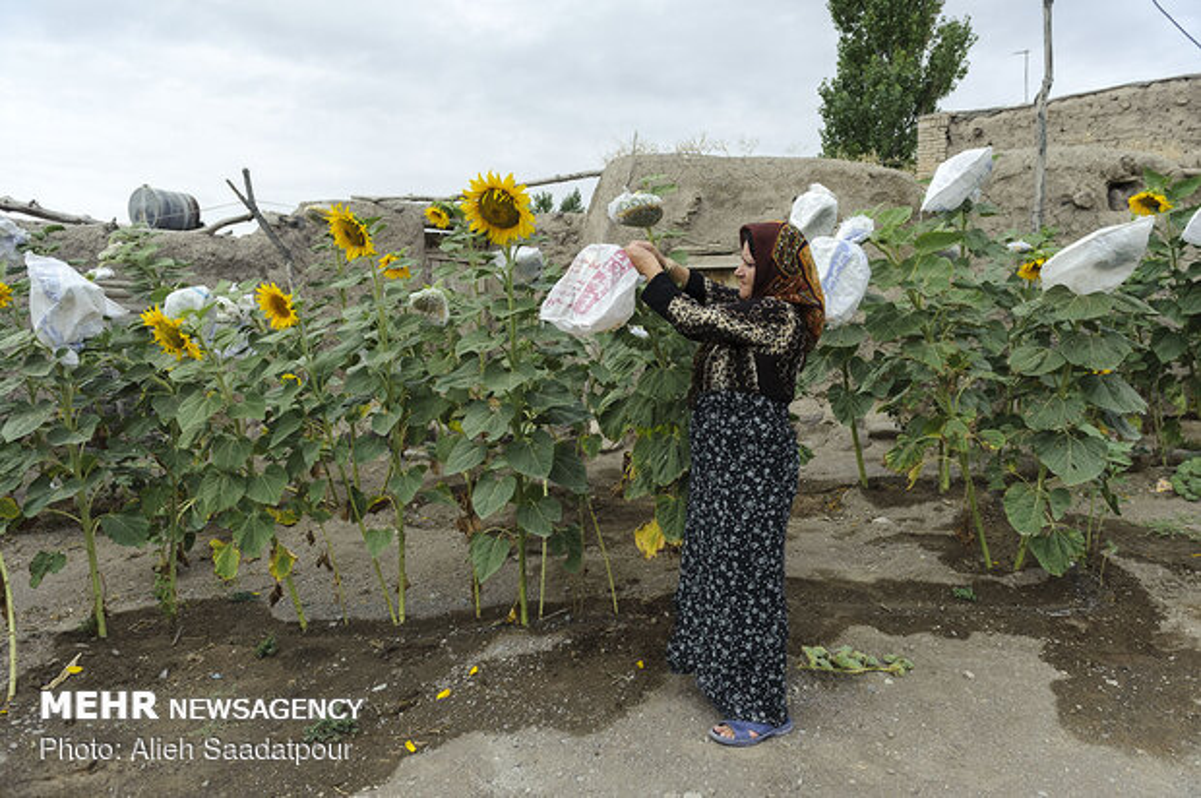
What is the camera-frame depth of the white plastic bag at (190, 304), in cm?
253.7
